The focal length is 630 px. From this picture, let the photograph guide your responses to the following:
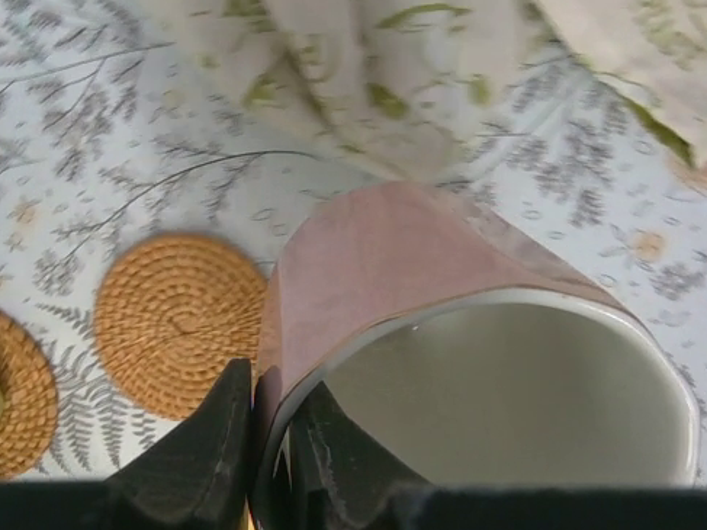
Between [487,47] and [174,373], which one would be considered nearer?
[487,47]

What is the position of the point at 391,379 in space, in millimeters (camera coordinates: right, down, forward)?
(10, 33, 182)

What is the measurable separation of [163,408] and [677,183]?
273 millimetres

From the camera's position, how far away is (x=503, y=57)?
0.855 ft

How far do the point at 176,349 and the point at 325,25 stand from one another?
6.84 inches

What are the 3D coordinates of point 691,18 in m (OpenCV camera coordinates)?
(0.140, -0.103, 0.285)

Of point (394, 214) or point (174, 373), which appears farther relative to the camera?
point (174, 373)

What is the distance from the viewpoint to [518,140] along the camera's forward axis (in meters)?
0.304

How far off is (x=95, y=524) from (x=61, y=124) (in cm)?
30.8

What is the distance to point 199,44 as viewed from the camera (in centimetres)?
24.9

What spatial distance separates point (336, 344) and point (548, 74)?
0.770 feet

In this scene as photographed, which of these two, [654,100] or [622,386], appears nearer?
[622,386]

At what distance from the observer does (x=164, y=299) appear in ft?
1.017

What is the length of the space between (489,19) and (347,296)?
175 mm

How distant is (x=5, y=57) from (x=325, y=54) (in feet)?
0.550

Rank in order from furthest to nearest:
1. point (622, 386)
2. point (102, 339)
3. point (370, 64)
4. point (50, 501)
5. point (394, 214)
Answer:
point (102, 339) → point (370, 64) → point (394, 214) → point (622, 386) → point (50, 501)

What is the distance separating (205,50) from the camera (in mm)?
249

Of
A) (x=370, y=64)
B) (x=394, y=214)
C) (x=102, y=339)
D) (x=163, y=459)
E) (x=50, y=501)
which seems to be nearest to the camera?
(x=50, y=501)

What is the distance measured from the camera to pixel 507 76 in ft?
0.868

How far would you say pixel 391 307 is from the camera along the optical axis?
110 millimetres

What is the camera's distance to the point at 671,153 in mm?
306

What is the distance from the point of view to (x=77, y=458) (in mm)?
329

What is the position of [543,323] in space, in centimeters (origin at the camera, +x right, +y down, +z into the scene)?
(4.8, 1.5, 16.7)
